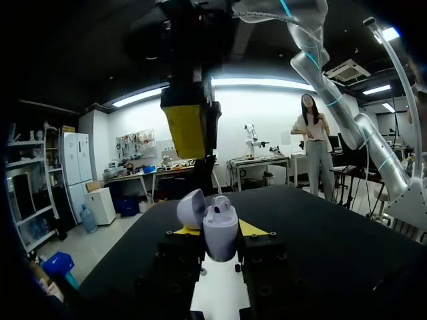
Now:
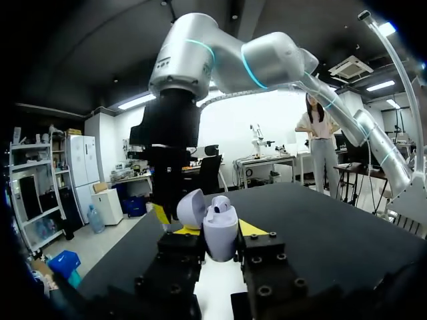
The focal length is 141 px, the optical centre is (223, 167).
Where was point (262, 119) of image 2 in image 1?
[257, 120]
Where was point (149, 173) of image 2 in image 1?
[142, 172]
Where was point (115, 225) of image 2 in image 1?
[107, 224]
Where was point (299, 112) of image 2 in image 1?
[294, 114]
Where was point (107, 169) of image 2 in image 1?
[99, 167]
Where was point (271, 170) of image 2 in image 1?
[264, 170]
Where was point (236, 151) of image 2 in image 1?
[228, 150]
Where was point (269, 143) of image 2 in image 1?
[263, 143]
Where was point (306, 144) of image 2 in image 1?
[301, 145]
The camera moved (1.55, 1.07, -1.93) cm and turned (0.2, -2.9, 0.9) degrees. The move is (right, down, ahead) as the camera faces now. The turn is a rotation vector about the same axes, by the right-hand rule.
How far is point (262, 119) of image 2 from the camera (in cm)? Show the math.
Match in image 1: (257, 120)
Lens distortion: small
Without the rotation = (257, 120) rotated by (-0.2, 2.9, -0.9) degrees = (264, 119)
Parallax in x = 264 - 262 = 2 px, too small to triangulate
Estimated depth ~ 306.7 cm
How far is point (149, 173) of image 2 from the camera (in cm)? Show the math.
Match in image 1: (142, 172)
Lens distortion: too large to triangulate
Estimated depth ~ 261.6 cm
